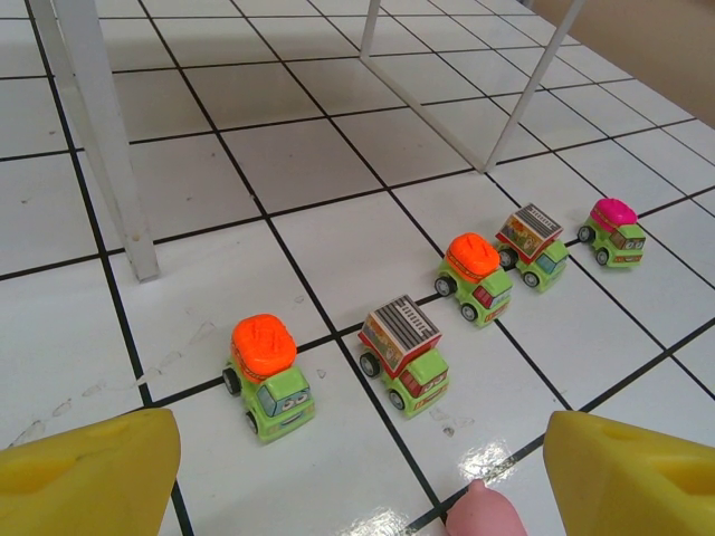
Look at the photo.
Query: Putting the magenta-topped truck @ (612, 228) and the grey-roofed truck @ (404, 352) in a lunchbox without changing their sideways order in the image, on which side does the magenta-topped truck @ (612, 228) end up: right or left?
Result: right
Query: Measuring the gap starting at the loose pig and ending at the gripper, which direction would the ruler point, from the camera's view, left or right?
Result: left
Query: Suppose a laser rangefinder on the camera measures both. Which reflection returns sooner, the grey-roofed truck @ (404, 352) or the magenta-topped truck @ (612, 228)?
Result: the grey-roofed truck
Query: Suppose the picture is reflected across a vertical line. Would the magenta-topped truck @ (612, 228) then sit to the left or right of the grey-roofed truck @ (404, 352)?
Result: left
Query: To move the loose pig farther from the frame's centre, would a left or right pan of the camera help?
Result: left
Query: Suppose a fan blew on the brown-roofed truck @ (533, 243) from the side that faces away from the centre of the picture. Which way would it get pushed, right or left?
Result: left
